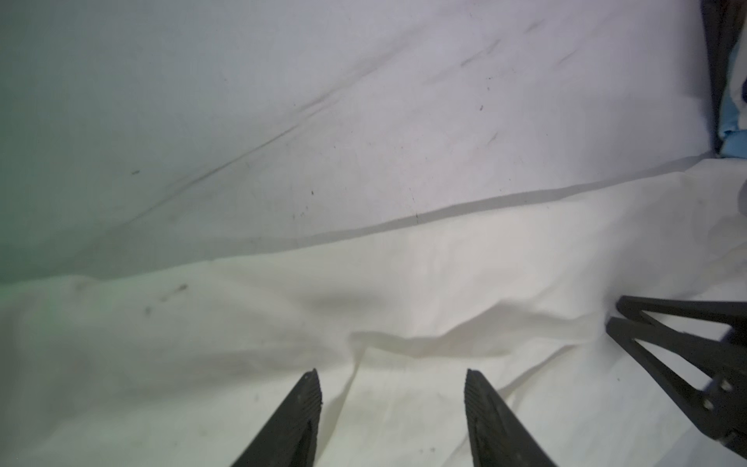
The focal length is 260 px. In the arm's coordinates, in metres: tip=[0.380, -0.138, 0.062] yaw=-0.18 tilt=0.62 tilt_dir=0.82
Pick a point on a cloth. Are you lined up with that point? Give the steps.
Cloth: at (151, 367)
Going straight down, the gripper lands at: (346, 337)
Gap right in the image ≈ -0.087 m
Gap up in the image ≈ -0.002 m
Image right, in the arm's axes = (cos(yaw), sin(yaw)) = (cos(-0.18), sin(-0.18)) = (0.984, -0.179)
Image up, in the arm's axes = (-sin(yaw), cos(yaw)) = (0.179, 0.984)
Move = gap right * image right + gap up * image up = -0.087 * (0.984, -0.179) + (-0.002) * (0.179, 0.984) = (-0.086, 0.014) m
New position = tip + move = (0.380, -0.138) + (-0.086, 0.014) = (0.294, -0.124) m
Length of the move = sqrt((-0.086)^2 + 0.014^2) = 0.087 m
Lined up (within 0.02 m)? 0.087 >= 0.02, so no
